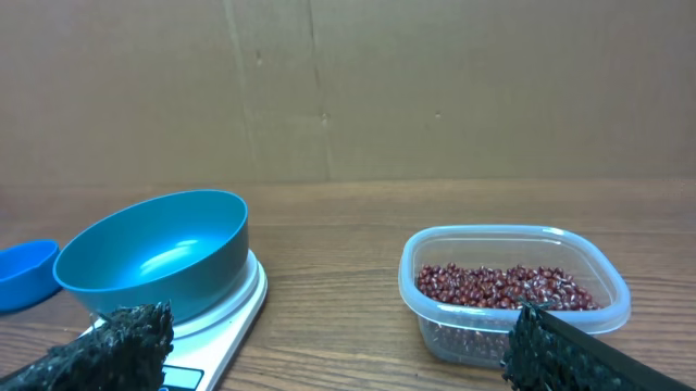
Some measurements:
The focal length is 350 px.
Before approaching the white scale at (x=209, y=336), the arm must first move 4.8 inches to the left and 6.8 inches down.
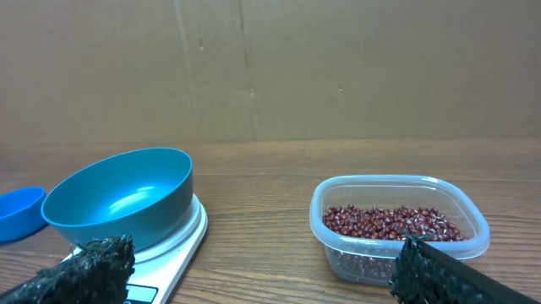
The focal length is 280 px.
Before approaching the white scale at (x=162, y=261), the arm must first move 4.8 inches to the left and 6.8 inches down.
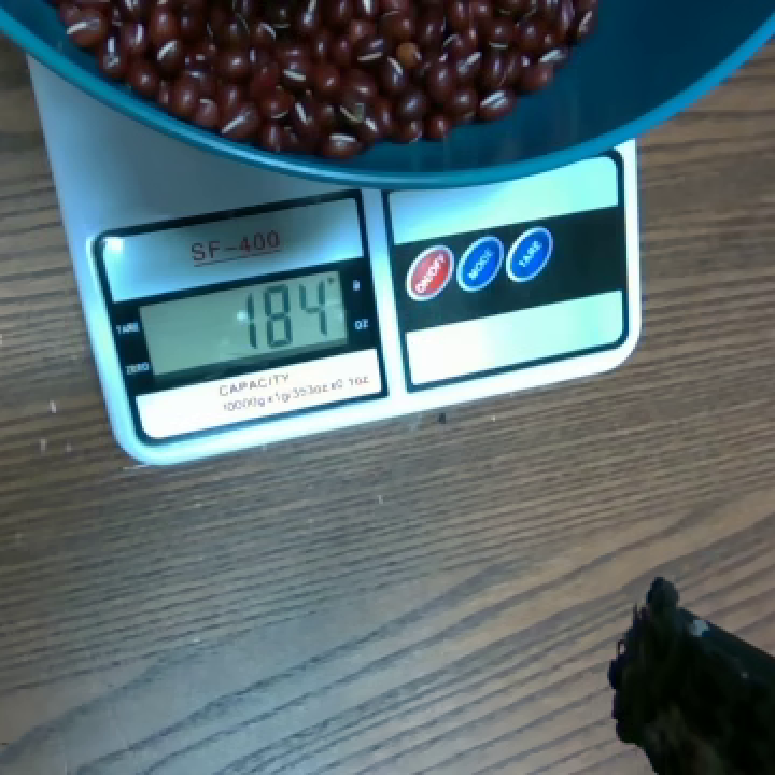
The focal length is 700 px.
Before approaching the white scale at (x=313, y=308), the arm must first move 0.1 inches to the right and 0.4 inches up.
